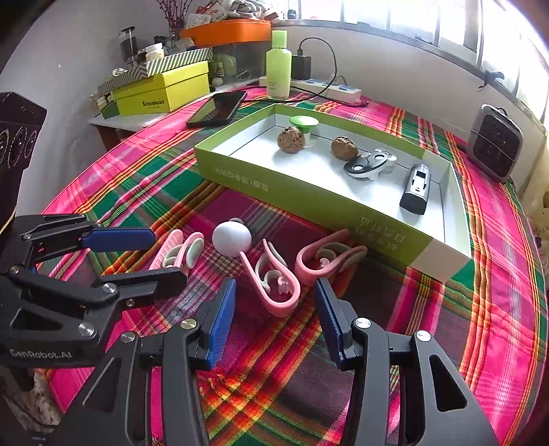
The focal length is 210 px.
What's the camera's distance to the spot at pixel (106, 301)? (Unit: centimetres) Format: JSON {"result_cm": 6.7}
State how much farther from the camera the spot at pixel (225, 325) is than the spot at pixel (343, 368). (Unit: centimetres) Format: JSON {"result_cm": 2.6}
the depth at the spot at pixel (254, 314)? (Unit: centimetres) Format: JSON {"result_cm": 11.8}
Camera-to-spot at pixel (348, 255) range? (Unit: centimetres) Format: JSON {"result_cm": 12.5}
distance from camera to the spot at pixel (117, 177)? (Unit: centimetres) Format: JSON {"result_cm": 22.0}
Estimate depth: the spot at pixel (162, 222). (Unit: centimetres) Format: JSON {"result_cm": 16.6}
How far do you reckon the spot at pixel (254, 314) is from the spot at pixel (225, 325)? (Unit: centimetres) Format: JSON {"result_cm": 3.1}
